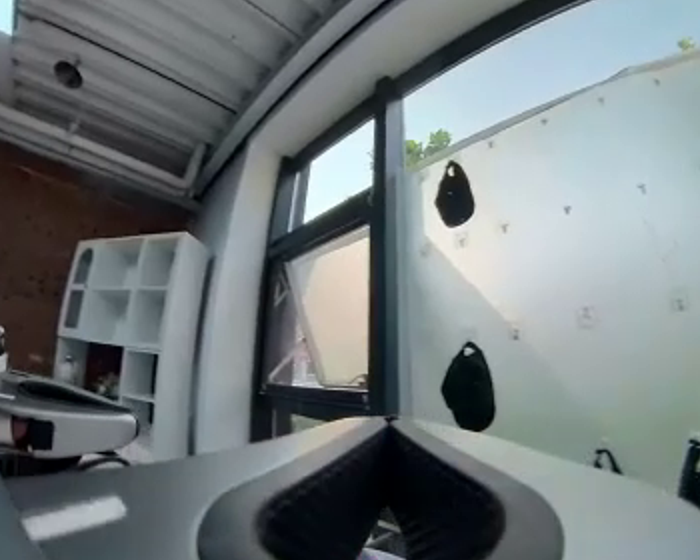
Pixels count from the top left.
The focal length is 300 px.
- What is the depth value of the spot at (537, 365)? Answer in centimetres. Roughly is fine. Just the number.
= 68
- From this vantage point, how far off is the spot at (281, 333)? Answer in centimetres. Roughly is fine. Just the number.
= 175
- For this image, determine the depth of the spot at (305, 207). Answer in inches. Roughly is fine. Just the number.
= 73
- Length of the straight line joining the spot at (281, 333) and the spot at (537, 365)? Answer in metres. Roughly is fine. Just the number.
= 1.39
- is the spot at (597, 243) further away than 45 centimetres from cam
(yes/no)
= yes
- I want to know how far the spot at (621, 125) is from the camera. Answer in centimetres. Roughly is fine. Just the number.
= 60
